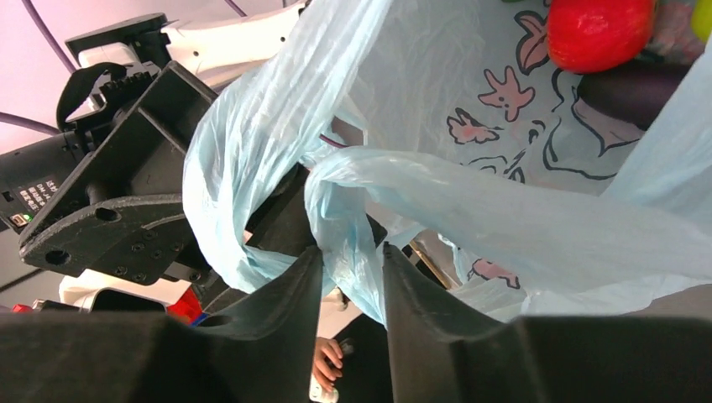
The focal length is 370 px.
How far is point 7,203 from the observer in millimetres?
200

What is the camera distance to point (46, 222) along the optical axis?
0.146 m

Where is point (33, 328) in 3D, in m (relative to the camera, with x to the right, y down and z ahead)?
(-0.030, 0.011, 0.033)

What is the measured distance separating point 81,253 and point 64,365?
0.150 metres

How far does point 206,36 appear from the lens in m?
0.454

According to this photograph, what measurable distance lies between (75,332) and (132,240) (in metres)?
0.160

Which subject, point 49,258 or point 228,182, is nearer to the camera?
point 228,182

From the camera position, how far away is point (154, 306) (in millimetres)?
217

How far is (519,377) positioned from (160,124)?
0.152 meters

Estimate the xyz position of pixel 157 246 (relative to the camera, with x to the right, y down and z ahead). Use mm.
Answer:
(-99, 20, 180)

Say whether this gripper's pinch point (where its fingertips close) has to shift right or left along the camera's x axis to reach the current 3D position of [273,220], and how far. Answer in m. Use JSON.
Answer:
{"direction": "left", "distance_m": 0.038}

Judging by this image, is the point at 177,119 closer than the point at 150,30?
Yes

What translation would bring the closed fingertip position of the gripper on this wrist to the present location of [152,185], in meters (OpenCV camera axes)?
(-0.083, -0.027, 0.001)

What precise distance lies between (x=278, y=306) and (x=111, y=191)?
0.109 metres

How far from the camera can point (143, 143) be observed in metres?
0.152

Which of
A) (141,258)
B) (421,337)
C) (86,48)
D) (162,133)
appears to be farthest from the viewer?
(86,48)

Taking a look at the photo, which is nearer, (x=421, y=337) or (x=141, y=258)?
(x=421, y=337)

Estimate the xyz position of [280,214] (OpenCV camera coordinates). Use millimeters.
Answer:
(-36, 4, 174)

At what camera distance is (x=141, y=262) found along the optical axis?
18.1 cm

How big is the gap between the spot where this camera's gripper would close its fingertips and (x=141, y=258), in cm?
11.0

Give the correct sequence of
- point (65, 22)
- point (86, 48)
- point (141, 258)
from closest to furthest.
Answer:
point (141, 258) → point (86, 48) → point (65, 22)

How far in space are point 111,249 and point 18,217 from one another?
0.284ft

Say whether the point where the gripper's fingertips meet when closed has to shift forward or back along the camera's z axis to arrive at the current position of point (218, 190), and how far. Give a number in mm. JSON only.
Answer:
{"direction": "back", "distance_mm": 22}

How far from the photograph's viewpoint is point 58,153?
21.4 cm

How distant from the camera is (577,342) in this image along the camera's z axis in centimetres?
3.2

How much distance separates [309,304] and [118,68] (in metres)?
0.264

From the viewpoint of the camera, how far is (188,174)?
12.8cm
